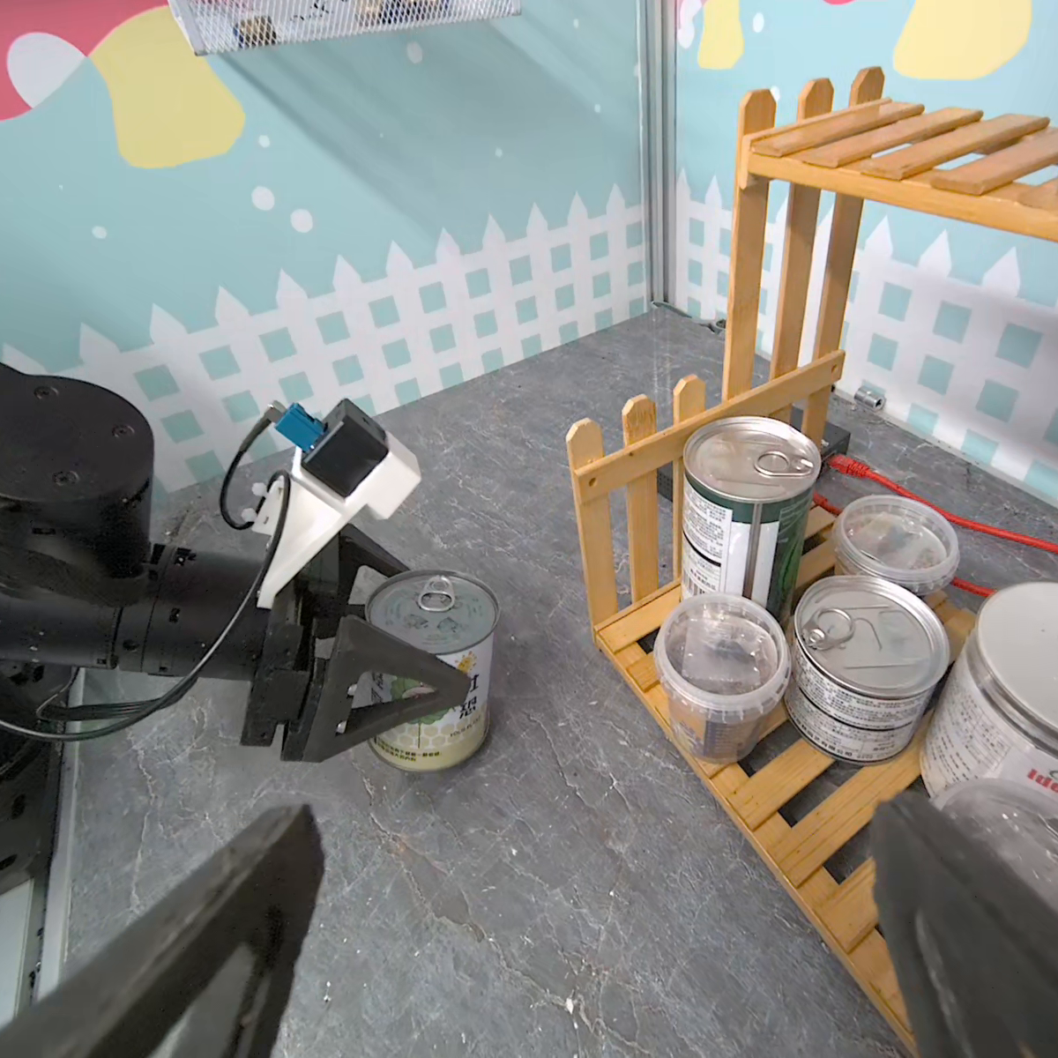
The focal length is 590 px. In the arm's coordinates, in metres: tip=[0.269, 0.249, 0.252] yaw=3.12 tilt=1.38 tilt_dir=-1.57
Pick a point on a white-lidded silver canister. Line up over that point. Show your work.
White-lidded silver canister: at (867, 633)
Where the gripper would land: below the picture
Error right in the picture ≈ 0.134 m
Error up in the picture ≈ 0.174 m
Picture right, in the arm's axes = (cos(yaw), sin(yaw)) = (cos(3.12), sin(3.12)) = (-1.000, 0.022)
Picture up, in the arm's axes = (-sin(yaw), cos(yaw)) = (-0.022, -1.000)
Move = error right × picture right + error up × picture up = 0.134 × (-1.000, 0.022) + 0.174 × (-0.022, -1.000) = (-0.138, -0.171) m
New position = tip + move = (0.269, 0.249) + (-0.138, -0.171) = (0.131, 0.078) m
Length of the move = √((-0.138)² + (-0.171)²) = 0.220 m
Lined up to begin with (within 0.02 m)? 0.220 ≥ 0.02, so no
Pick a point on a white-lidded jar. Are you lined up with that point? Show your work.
White-lidded jar: at (897, 541)
Where the gripper would land: below the picture
Error right in the picture ≈ 0.175 m
Error up in the picture ≈ 0.239 m
Picture right, in the arm's axes = (cos(yaw), sin(yaw)) = (cos(3.12), sin(3.12)) = (-1.000, 0.022)
Picture up, in the arm's axes = (-sin(yaw), cos(yaw)) = (-0.022, -1.000)
Move = error right × picture right + error up × picture up = 0.175 × (-1.000, 0.022) + 0.239 × (-0.022, -1.000) = (-0.180, -0.235) m
New position = tip + move = (0.269, 0.249) + (-0.180, -0.235) = (0.089, 0.014) m
Length of the move = √((-0.180)² + (-0.235)²) = 0.296 m
Lined up (within 0.02 m)? 0.296 ≥ 0.02, so no
